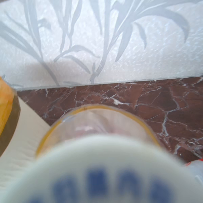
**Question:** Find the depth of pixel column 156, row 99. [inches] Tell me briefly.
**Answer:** 17 in from the camera.

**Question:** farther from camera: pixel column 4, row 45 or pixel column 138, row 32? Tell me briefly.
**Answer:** That would be pixel column 4, row 45.

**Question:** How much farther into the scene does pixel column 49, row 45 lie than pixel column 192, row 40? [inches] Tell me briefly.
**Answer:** 3 in farther.

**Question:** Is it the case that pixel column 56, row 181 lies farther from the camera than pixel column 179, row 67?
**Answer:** no

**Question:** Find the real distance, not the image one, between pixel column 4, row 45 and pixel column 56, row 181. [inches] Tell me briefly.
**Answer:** approx 22 in

